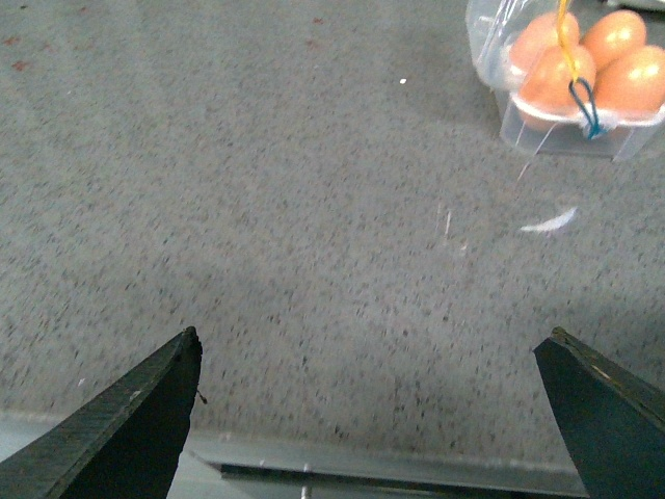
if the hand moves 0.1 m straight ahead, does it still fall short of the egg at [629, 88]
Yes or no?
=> yes
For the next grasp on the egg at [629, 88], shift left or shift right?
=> right
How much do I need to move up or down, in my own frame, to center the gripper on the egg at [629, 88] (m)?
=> up 0.033
